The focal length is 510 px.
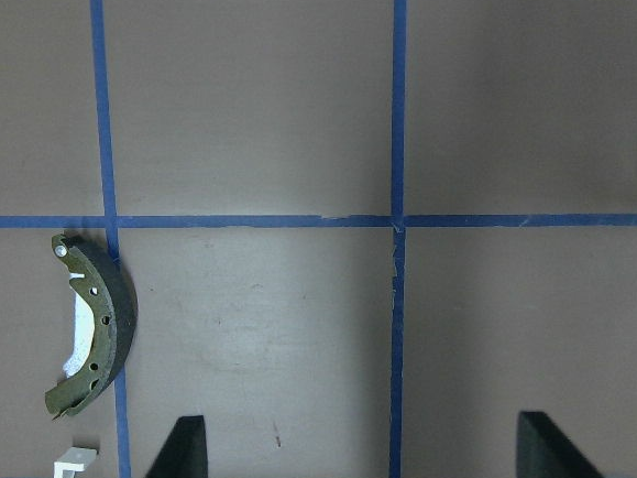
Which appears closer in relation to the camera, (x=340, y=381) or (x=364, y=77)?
(x=364, y=77)

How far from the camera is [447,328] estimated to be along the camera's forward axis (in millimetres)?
430

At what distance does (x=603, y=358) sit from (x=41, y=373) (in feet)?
1.588

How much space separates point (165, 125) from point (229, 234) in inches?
4.03

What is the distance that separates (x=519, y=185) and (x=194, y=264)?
0.276m

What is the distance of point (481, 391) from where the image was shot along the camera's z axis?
0.436 meters

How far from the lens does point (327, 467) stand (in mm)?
450

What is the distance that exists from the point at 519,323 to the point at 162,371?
308 mm

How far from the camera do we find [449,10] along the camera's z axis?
15.64 inches

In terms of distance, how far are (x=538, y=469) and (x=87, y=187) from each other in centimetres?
39.8

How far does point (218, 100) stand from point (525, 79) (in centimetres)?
24.4

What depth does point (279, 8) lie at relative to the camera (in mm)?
401

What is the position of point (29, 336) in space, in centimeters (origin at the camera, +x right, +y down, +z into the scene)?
(-25.2, 8.5, 44.3)

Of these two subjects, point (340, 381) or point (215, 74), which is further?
point (340, 381)

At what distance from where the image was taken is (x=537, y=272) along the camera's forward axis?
0.421 m

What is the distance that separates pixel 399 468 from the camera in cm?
44.8

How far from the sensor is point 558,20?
396 millimetres

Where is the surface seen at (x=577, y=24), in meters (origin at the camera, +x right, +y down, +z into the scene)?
(0.201, -0.166, 0.396)

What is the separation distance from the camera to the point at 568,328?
42.7cm

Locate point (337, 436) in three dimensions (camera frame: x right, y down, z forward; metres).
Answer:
(0.016, 0.173, 0.445)
